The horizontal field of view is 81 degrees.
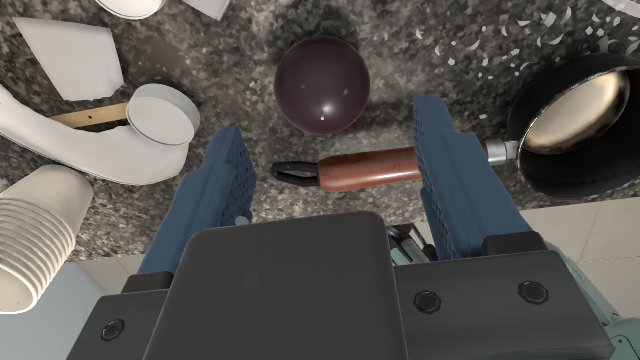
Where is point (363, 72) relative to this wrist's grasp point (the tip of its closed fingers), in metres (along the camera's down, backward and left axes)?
(-0.035, -0.023, -0.017)

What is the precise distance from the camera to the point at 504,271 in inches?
2.69

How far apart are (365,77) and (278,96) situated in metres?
0.04

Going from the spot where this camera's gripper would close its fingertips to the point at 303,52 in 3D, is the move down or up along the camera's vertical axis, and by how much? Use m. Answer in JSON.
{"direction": "up", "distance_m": 0.043}

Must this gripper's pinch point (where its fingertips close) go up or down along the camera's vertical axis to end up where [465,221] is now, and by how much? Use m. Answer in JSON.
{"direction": "down", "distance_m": 0.027}

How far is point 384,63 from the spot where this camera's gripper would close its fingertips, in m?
0.08

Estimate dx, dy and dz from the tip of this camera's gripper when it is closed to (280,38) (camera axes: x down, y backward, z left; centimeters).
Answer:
(-5.9, -4.5, 2.5)

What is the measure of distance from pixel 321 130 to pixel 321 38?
0.143 feet

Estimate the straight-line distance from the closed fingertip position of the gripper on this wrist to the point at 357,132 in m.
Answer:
0.09

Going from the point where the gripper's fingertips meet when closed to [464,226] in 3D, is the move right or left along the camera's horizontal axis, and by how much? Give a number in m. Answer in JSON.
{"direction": "right", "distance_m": 0.031}

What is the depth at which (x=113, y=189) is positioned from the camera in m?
0.27

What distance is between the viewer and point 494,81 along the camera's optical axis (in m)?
0.21

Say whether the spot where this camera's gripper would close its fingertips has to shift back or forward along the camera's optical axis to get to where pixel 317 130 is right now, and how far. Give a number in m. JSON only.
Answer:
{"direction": "forward", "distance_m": 0.030}

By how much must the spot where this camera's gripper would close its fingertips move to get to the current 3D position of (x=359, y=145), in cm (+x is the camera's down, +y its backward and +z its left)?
(-0.6, -8.7, -2.2)

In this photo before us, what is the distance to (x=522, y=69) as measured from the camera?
21.1cm

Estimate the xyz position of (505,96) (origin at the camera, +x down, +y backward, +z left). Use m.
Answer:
(-0.049, -0.221, -0.110)

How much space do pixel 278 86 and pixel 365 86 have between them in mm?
42

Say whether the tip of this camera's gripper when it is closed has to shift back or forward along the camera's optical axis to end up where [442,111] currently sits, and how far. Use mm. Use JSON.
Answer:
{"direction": "back", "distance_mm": 26}

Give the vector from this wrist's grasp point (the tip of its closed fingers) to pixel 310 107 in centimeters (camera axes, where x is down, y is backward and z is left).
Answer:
(-1.7, -1.8, 0.8)

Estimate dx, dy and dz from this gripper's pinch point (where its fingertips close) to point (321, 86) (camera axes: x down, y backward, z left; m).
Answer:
(-0.026, -0.013, 0.003)
